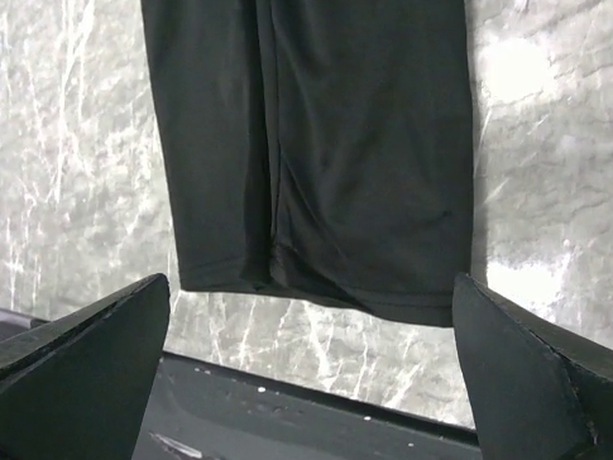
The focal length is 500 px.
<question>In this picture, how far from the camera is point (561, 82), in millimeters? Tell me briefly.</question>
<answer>Looking through the camera, point (561, 82) is about 193 mm away.</answer>
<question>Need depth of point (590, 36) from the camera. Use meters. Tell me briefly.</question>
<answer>The distance from the camera to point (590, 36) is 0.185 m.</answer>
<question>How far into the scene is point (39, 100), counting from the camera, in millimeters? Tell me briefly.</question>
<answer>Measured from the camera, point (39, 100) is 459 mm away.</answer>
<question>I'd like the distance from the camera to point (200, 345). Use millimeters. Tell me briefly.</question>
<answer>Relative to the camera, point (200, 345) sits at a depth of 355 mm.</answer>
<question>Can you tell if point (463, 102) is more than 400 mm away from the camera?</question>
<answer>No.</answer>
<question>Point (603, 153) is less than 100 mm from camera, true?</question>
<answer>No.</answer>
